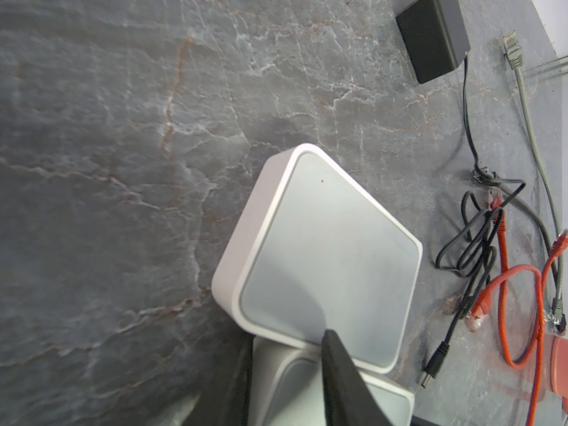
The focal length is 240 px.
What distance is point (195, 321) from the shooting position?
9.2 cm

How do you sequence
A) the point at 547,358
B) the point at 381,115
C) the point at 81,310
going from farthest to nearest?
the point at 547,358 → the point at 381,115 → the point at 81,310

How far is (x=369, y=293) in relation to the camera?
11.4 cm

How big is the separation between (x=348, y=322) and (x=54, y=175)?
117mm

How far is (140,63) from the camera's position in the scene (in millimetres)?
82

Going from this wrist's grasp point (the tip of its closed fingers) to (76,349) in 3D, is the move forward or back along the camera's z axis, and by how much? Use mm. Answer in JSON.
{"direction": "back", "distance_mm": 22}

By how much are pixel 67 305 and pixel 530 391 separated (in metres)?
0.555

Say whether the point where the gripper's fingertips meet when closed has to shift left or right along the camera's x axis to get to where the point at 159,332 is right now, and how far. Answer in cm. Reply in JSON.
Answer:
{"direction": "left", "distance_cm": 4.3}

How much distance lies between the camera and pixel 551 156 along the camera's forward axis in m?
0.454

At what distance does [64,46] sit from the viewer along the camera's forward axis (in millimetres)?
71

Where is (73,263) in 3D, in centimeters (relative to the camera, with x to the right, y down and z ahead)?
(-6.4, 1.4, 7.2)

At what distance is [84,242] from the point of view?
0.074 m

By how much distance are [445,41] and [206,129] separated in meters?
0.168

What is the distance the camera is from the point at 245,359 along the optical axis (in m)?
0.079

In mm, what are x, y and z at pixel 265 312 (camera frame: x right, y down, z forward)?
(-7, 32, 83)

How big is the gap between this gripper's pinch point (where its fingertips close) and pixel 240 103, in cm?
9.6

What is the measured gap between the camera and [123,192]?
0.079 m

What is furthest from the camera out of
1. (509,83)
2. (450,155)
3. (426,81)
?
(509,83)

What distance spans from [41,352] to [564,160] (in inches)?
32.48

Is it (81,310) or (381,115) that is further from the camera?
(381,115)

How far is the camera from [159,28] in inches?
3.34

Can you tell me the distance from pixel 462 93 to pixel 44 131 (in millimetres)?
301

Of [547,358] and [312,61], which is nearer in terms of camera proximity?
[312,61]

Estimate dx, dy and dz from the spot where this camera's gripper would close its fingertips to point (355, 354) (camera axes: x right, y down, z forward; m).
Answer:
(0.034, 0.010, 0.015)

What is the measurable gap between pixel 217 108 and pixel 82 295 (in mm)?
76

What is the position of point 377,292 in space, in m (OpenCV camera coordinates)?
(0.046, 0.036, 0.118)

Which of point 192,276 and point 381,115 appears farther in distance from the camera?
point 381,115
